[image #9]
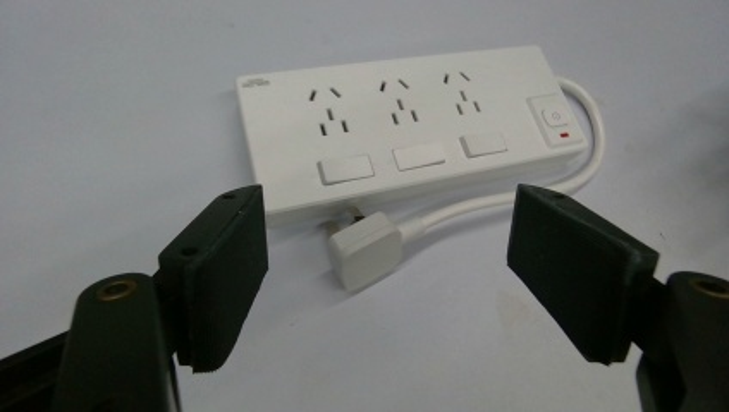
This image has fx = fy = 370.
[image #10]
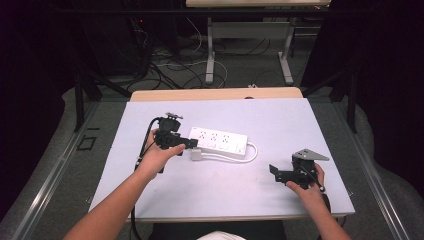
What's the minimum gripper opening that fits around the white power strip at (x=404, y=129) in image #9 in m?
About 0.087 m.

